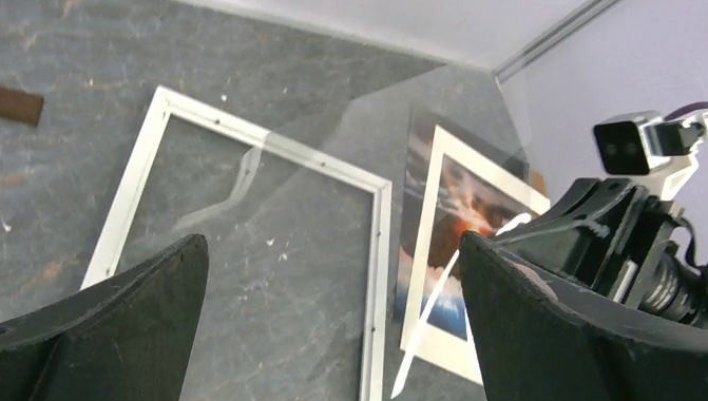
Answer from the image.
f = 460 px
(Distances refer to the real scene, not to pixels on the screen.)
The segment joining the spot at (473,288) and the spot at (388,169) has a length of 58.5 cm.
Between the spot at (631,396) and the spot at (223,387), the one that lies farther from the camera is the spot at (223,387).
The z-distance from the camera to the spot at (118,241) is 44.3 cm.
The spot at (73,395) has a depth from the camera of 7.2 cm.
